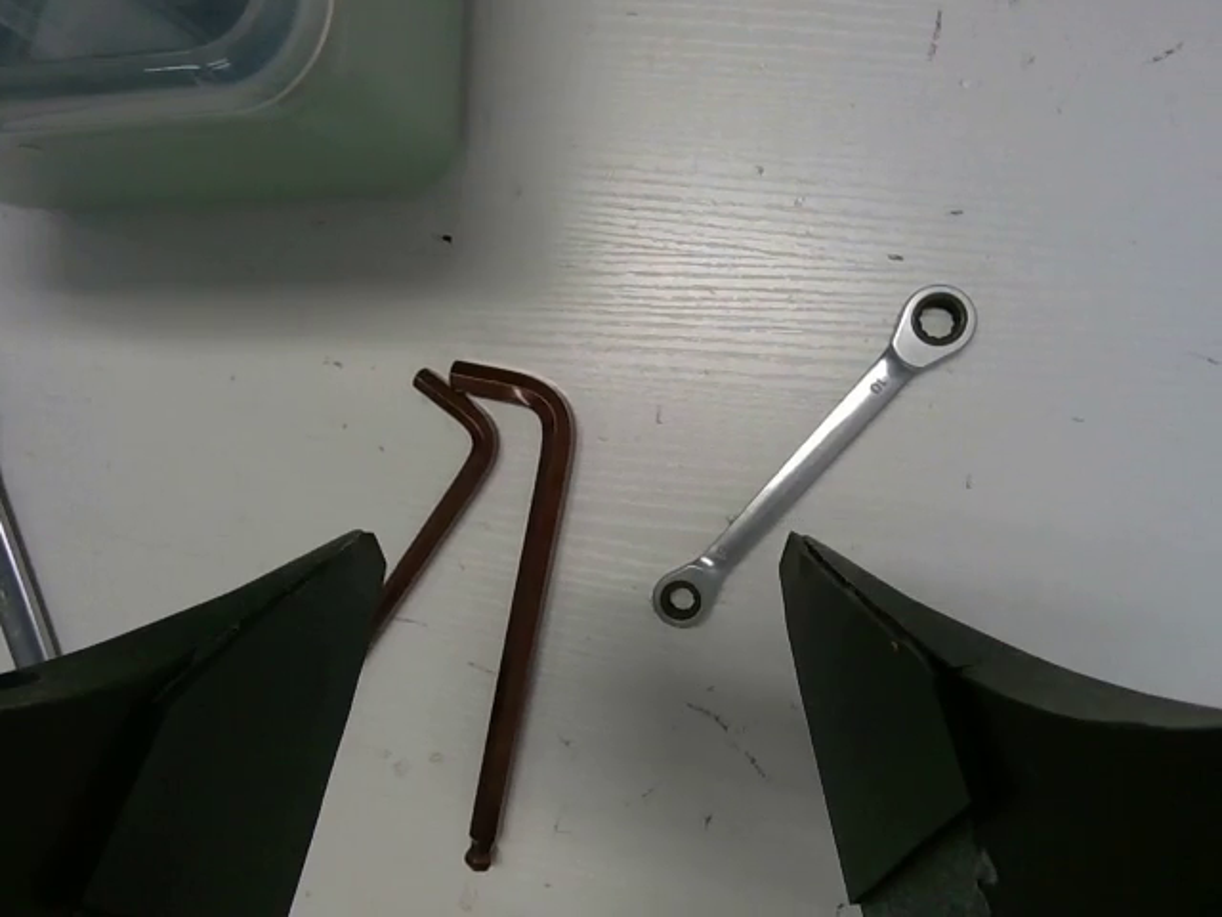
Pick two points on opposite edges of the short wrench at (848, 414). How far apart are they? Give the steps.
True size ≈ 14.0 cm
Edges: (658, 612), (964, 294)
Apparent size = √((964 - 658)² + (612 - 294)²) = 441 px
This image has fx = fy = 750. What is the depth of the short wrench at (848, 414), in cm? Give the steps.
Depth = focal length · true size / apparent size = 750 · 14.0 / 441 = 23.8 cm
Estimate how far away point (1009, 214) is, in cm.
22.7
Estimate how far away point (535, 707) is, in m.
0.266
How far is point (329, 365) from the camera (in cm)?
27.6
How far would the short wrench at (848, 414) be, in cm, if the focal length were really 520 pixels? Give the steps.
Depth = focal length · true size / apparent size = 520 · 14.0 / 441 = 16.5 cm
